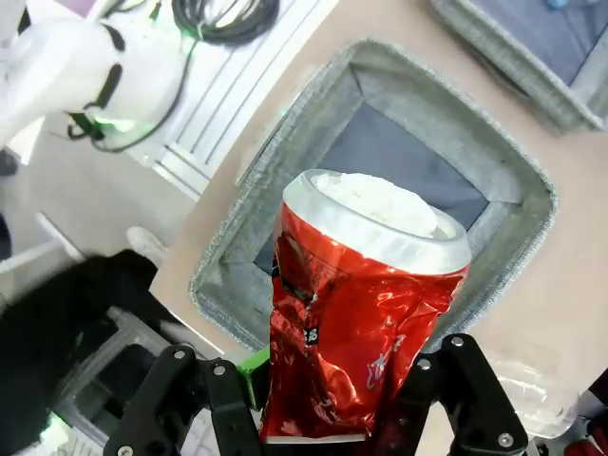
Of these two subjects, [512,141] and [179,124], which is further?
[179,124]

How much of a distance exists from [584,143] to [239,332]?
0.414 metres

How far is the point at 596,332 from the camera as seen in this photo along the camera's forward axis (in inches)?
12.94

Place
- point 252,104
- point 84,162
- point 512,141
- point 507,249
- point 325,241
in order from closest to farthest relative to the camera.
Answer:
1. point 325,241
2. point 512,141
3. point 507,249
4. point 252,104
5. point 84,162

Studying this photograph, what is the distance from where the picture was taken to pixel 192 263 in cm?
38.8

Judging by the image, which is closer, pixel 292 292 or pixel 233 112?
pixel 292 292

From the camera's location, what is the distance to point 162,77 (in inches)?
16.92

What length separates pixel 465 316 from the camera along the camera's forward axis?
27.7 centimetres

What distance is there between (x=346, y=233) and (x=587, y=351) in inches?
18.75

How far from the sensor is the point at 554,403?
364mm

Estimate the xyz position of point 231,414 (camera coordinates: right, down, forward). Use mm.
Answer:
(-20, 50, 86)

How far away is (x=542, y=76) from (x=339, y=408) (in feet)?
0.925

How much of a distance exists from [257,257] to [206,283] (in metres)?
0.068

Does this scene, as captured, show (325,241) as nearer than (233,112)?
Yes

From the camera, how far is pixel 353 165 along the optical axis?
1.077 feet

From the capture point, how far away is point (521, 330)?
0.346m

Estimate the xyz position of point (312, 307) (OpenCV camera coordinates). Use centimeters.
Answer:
(0.2, 2.0, 9.5)

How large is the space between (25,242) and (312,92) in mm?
2008

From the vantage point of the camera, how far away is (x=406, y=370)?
3.83 inches

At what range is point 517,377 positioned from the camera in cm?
36.3

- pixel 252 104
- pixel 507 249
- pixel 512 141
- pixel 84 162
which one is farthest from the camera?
pixel 84 162

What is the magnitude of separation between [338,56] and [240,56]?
274 millimetres

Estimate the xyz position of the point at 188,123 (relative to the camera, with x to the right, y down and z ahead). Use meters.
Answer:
(-0.174, -0.169, 0.483)
